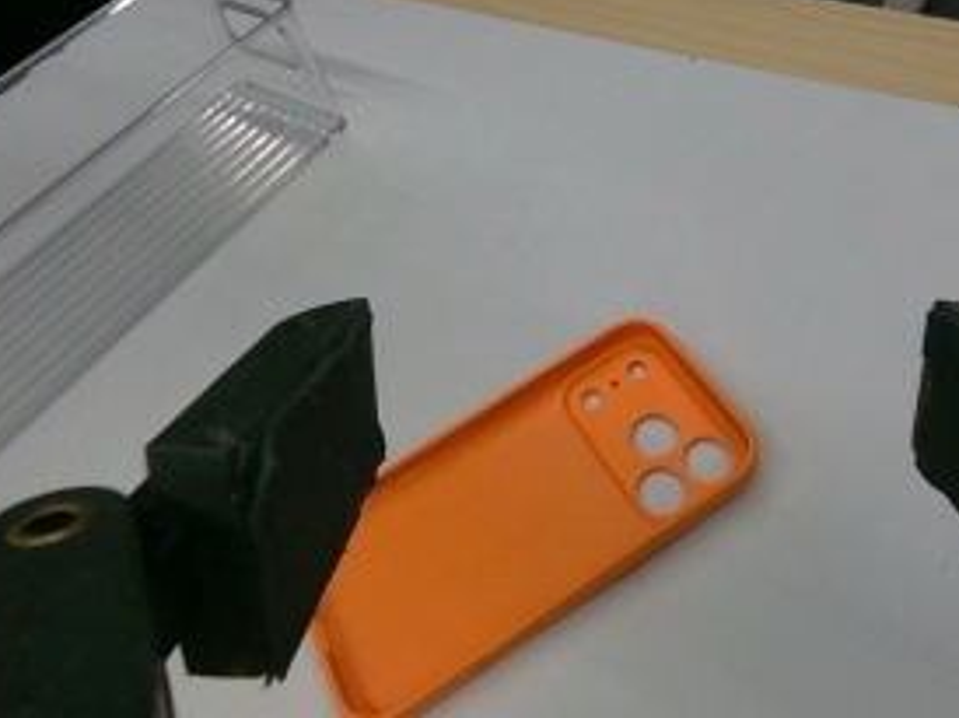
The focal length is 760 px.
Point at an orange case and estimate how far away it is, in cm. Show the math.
Pixel: (533, 502)
Edge pixels: (319, 648), (710, 382)
Size in the image = sqrt((710 - 319)^2 + (648 - 382)^2) = 473 px
Real size ≈ 15.4 cm
Depth = focal length * real size / size in the image = 760 * 15.4 / 473 = 24.7 cm
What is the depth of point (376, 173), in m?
0.374
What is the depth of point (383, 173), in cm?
37.3
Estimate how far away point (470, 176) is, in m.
0.361
